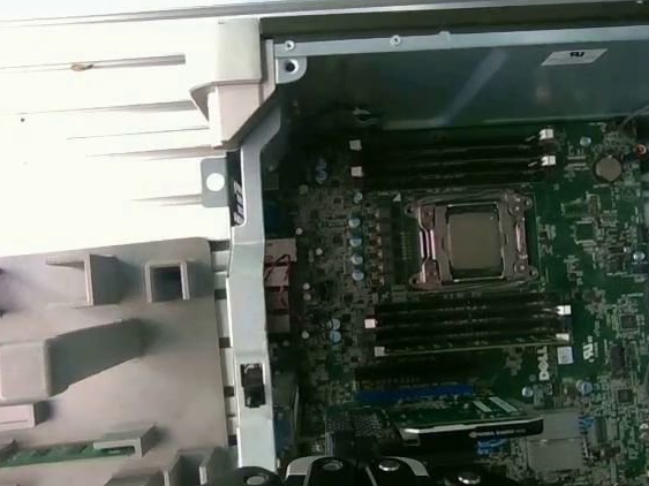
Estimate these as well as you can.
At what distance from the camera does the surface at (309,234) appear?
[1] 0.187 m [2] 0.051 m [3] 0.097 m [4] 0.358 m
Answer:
[4] 0.358 m
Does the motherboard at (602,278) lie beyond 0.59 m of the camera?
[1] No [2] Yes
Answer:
[1] No
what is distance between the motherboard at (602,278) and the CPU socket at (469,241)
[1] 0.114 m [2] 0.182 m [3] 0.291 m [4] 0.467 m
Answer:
[1] 0.114 m
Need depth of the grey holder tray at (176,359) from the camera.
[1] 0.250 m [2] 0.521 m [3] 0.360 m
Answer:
[3] 0.360 m
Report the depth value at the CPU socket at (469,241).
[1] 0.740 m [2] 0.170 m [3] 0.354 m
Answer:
[3] 0.354 m
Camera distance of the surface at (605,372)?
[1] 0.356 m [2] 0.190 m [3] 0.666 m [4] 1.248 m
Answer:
[1] 0.356 m
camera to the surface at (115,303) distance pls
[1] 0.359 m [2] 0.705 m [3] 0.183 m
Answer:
[1] 0.359 m
